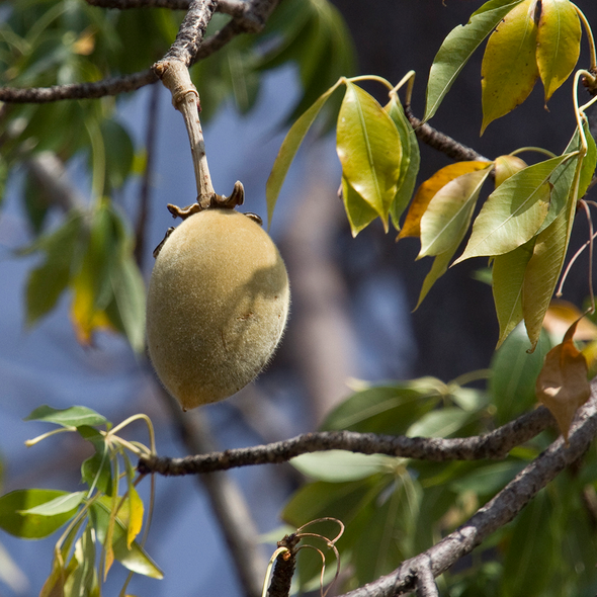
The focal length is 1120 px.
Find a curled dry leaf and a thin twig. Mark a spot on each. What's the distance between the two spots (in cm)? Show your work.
Curled dry leaf: at (564, 381), depth ≈ 75.5 cm
Thin twig: at (362, 446), depth ≈ 85.0 cm
Gap in the image plane ≈ 14.2 cm
Depth gap = 85.0 - 75.5 = 9.5 cm
Distance = √(gap in the image plane² + depth gap²) = √(14.2² + 9.5²) = 17.1 cm
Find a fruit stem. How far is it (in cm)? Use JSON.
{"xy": [191, 120], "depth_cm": 70.0}
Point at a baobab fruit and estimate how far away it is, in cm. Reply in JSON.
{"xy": [216, 307], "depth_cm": 72.5}
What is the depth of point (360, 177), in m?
0.759
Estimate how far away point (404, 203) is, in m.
0.806
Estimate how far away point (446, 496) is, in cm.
107.4
